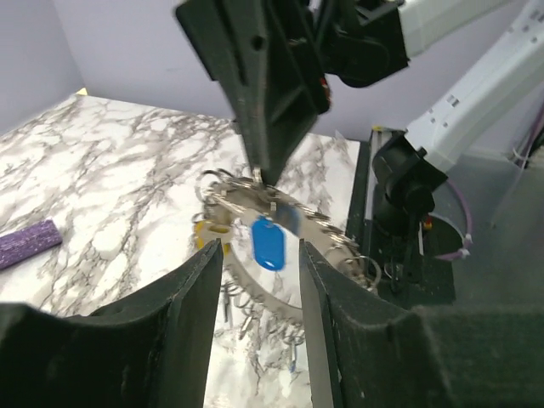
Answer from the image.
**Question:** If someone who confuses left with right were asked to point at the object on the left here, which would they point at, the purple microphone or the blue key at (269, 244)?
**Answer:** The blue key.

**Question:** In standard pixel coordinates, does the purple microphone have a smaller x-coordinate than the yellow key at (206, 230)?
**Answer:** Yes.

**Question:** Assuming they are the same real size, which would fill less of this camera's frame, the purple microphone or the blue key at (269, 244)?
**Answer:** The purple microphone.

